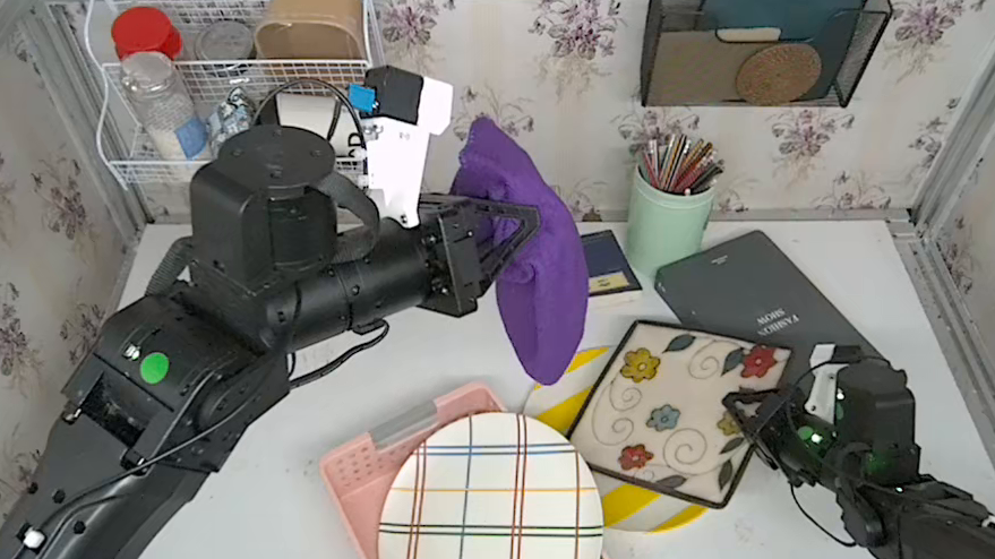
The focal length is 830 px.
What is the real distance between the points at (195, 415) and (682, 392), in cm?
65.9
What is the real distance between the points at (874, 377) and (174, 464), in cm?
58.3
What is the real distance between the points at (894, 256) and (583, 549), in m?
0.677
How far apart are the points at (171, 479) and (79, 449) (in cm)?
4.6
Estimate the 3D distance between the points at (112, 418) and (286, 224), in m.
0.123
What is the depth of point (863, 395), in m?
0.704
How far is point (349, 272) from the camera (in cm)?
46.2
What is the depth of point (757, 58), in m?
0.976
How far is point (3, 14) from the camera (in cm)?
89.7
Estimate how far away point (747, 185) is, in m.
1.243
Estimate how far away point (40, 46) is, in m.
1.002
